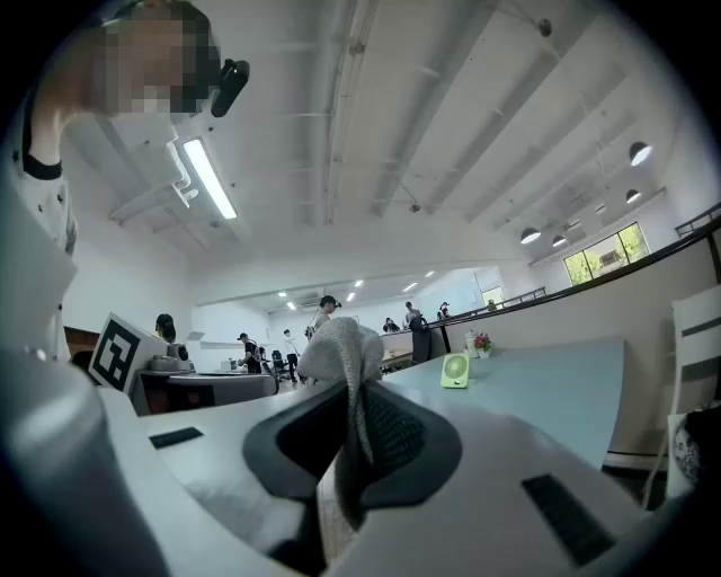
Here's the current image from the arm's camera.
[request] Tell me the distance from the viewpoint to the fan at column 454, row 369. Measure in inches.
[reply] It's 26.5 inches away.
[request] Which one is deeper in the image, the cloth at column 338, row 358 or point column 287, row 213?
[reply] That's point column 287, row 213.
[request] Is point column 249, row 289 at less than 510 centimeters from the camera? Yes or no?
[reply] yes
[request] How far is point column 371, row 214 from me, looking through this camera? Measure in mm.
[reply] Estimated at 3621 millimeters.
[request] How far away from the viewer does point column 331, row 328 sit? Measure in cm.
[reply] It's 11.1 centimeters away.
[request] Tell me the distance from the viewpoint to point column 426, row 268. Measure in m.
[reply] 3.669 meters.
